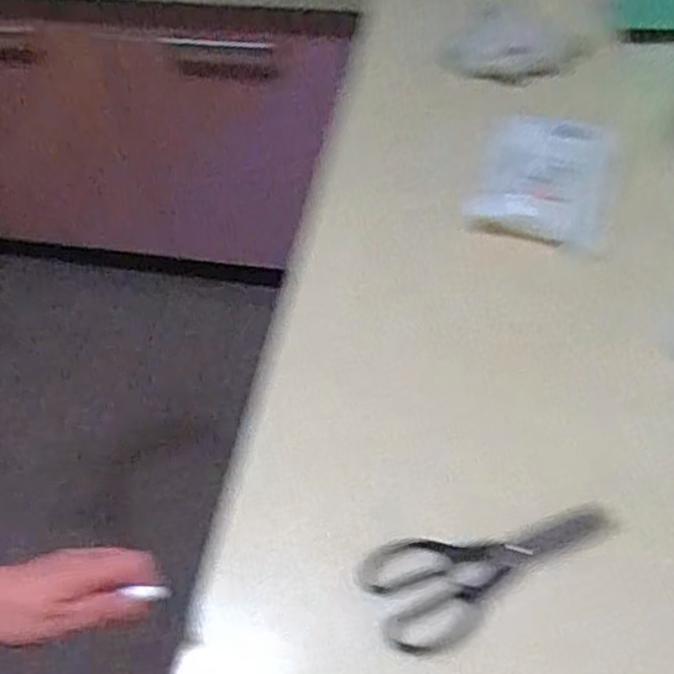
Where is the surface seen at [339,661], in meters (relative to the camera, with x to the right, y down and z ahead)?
(0.002, 0.240, 0.524)

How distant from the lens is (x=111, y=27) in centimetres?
124.1

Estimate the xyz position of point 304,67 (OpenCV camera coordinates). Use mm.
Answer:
(-55, -451, 1233)

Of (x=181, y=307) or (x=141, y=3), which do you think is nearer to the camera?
(x=141, y=3)

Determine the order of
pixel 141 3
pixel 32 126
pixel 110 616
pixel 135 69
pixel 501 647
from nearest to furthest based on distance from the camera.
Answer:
1. pixel 110 616
2. pixel 501 647
3. pixel 141 3
4. pixel 135 69
5. pixel 32 126

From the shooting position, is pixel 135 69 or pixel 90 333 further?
pixel 90 333

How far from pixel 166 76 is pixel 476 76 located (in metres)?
0.68

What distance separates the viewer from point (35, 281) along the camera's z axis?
1.73 m

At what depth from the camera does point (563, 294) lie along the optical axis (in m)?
0.72

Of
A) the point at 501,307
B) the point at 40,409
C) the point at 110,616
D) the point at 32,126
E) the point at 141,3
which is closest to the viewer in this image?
the point at 110,616

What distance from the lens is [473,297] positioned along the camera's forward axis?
29.55 inches

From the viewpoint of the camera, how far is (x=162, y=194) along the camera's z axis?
169.1 centimetres

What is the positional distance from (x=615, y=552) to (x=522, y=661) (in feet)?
0.36

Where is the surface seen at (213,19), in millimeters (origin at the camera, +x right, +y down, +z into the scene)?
(-196, -501, 1160)

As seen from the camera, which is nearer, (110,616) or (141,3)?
(110,616)

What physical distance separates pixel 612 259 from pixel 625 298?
48 millimetres

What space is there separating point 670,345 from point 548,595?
0.844ft

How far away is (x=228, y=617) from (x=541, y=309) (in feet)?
1.35

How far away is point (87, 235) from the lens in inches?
70.14

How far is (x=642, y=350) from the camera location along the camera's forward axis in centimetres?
66.1

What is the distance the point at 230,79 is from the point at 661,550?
107.8 centimetres

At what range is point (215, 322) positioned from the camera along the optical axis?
5.905ft

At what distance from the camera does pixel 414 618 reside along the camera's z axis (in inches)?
21.13
